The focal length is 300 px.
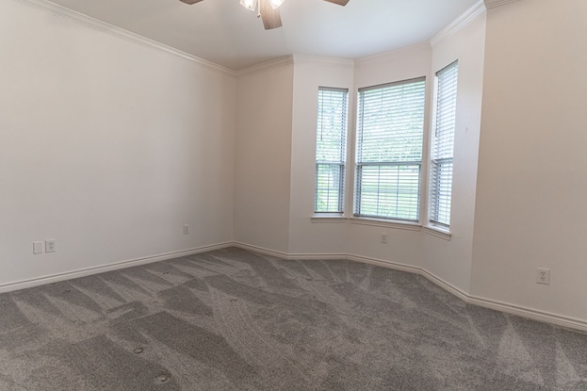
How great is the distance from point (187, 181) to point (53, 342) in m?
2.49

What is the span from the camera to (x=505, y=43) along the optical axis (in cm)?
259

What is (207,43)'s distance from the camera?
367cm

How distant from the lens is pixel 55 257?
302 centimetres

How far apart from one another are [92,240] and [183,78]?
231 centimetres

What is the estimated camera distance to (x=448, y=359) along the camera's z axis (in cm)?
192

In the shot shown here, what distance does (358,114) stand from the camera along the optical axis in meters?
4.08

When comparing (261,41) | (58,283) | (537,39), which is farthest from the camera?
(261,41)

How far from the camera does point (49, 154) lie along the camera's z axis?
2923 millimetres

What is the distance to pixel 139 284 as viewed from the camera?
121 inches

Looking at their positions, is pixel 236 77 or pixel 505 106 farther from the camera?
pixel 236 77

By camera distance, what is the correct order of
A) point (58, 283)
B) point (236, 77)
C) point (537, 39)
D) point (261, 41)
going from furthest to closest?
1. point (236, 77)
2. point (261, 41)
3. point (58, 283)
4. point (537, 39)

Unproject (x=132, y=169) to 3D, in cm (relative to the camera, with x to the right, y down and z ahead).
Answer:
(-192, -32, 356)

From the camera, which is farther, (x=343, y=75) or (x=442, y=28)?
(x=343, y=75)

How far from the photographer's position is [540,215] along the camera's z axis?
248 cm

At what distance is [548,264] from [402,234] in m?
1.49

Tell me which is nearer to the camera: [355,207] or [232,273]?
[232,273]

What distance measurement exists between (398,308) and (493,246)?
1028mm

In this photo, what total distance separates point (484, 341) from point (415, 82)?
2854mm

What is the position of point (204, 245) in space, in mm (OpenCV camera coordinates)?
(-1315, 741, 4440)

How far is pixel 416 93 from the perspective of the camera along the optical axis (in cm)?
364

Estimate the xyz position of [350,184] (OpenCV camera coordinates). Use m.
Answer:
(0.80, -0.16, 4.16)

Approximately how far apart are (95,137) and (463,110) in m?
3.84
